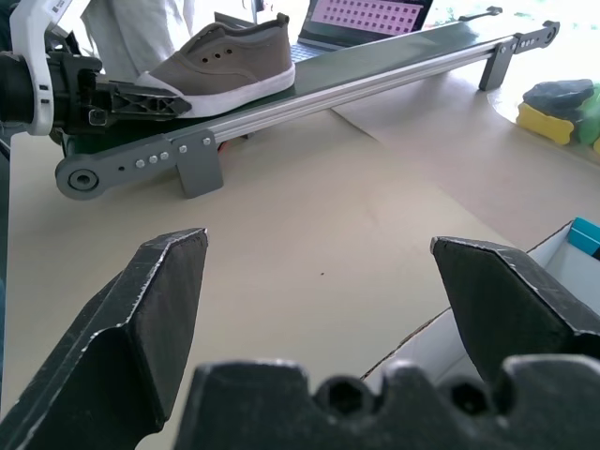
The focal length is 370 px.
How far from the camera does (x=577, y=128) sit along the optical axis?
0.391 meters

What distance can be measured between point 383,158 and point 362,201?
0.078 meters

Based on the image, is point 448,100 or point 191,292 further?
point 448,100

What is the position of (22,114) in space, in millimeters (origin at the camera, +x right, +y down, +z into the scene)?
(-201, -79, 269)

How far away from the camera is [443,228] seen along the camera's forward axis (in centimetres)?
32.3

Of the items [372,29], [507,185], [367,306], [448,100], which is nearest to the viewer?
[367,306]

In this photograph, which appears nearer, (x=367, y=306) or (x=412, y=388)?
(x=412, y=388)

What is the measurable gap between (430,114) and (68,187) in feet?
1.352

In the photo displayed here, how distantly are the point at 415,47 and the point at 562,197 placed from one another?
0.867 feet

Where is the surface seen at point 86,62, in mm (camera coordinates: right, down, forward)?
(-163, -125, 285)

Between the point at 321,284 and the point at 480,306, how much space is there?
207 mm

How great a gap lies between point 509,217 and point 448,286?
0.903 feet

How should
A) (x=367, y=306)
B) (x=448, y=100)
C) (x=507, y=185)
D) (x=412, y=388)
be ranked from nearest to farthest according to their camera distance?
1. (x=412, y=388)
2. (x=367, y=306)
3. (x=507, y=185)
4. (x=448, y=100)

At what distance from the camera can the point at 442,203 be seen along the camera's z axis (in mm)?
347

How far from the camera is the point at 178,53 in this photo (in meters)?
0.343

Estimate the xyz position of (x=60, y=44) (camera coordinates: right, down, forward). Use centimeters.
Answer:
(-17.9, -13.6, 27.9)

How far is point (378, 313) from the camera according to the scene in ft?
0.860

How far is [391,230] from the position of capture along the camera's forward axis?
1.067ft

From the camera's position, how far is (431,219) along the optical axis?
0.332 meters

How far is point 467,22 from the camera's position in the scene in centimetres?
55.2

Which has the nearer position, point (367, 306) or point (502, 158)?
point (367, 306)

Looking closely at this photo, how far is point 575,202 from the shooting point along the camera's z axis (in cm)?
33.6

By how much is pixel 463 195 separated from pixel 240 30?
0.266 m
